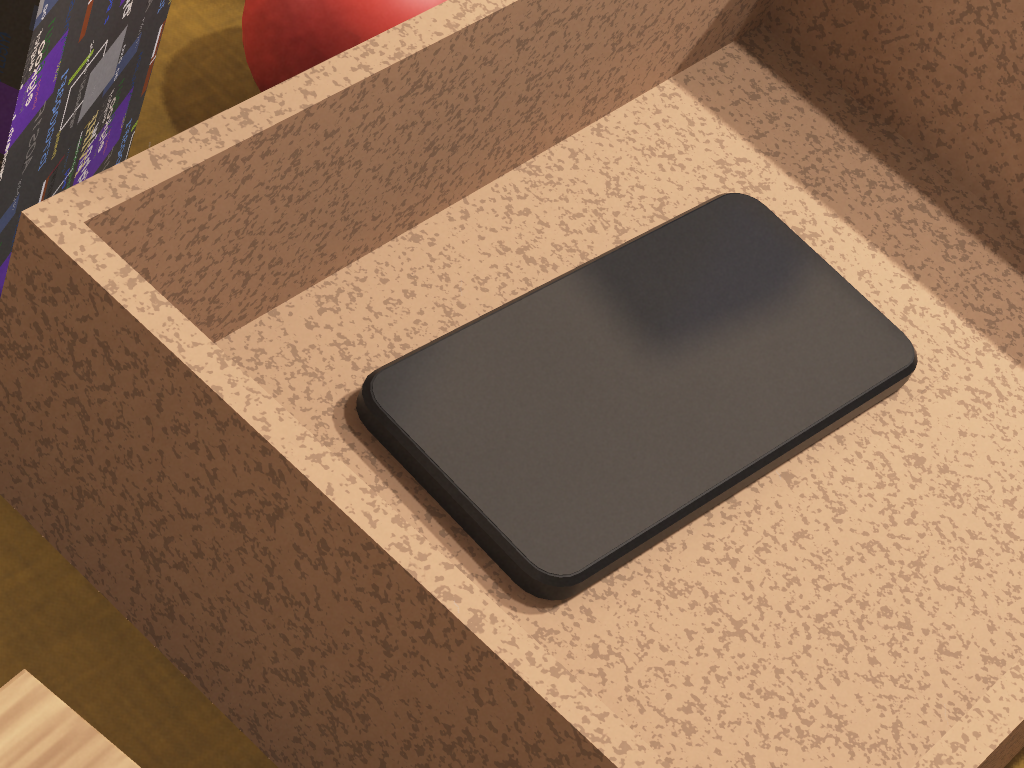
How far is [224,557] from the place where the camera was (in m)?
0.484

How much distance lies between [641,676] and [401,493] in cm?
6.7

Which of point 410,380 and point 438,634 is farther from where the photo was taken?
point 410,380

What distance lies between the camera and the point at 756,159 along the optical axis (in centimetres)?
67.6

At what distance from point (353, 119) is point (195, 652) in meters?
0.122

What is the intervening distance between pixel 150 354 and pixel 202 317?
85mm

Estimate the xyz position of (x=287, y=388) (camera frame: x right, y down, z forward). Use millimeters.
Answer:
(-51, 1, 568)

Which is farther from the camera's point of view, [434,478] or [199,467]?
[434,478]

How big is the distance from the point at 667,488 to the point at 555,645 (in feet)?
0.170

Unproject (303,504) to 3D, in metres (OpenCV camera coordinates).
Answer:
(-0.038, 0.022, 0.460)

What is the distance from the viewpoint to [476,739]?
0.457 m

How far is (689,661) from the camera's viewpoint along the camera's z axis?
55.2 centimetres

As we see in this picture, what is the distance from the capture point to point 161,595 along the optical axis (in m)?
0.503

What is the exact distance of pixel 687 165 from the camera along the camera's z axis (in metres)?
0.665

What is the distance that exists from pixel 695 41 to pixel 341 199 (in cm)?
15.3

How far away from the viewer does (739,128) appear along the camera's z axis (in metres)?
0.682

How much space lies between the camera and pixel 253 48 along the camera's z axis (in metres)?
0.607

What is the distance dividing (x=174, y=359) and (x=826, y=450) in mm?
201

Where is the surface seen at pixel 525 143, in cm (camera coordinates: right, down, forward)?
(0.3, -6.1, 63.6)

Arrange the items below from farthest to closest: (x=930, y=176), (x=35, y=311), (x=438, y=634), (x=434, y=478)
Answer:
(x=930, y=176), (x=434, y=478), (x=35, y=311), (x=438, y=634)

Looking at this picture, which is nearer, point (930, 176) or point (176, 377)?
point (176, 377)

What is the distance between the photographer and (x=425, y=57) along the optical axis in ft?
1.809

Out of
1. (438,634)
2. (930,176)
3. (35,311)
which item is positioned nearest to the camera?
(438,634)
